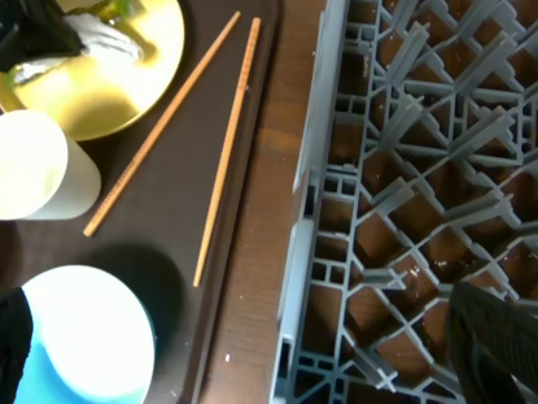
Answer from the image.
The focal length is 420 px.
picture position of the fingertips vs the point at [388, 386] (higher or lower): higher
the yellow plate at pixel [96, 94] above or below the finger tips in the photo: above
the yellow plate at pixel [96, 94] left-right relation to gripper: left
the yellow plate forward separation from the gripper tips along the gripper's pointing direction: 300 mm
